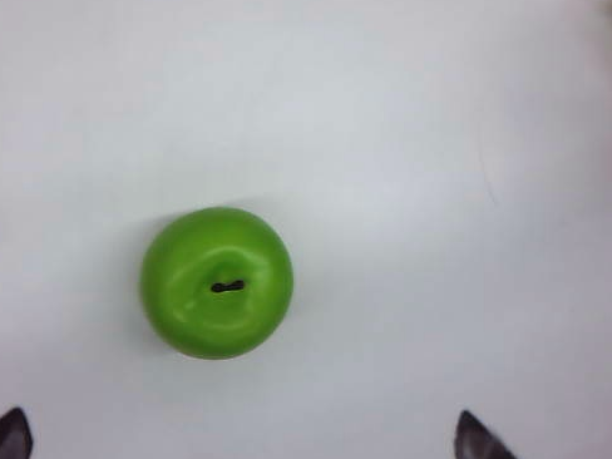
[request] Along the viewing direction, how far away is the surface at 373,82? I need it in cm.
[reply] 36.4 centimeters
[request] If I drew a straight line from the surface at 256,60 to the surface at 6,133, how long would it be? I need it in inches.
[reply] 5.8 inches
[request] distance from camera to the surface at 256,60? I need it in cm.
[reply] 34.6 centimeters
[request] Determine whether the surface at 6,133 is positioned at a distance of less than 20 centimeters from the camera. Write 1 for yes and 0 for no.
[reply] 0
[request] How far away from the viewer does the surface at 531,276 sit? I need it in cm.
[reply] 39.0 centimeters
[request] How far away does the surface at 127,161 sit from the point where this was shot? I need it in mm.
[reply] 327 millimeters
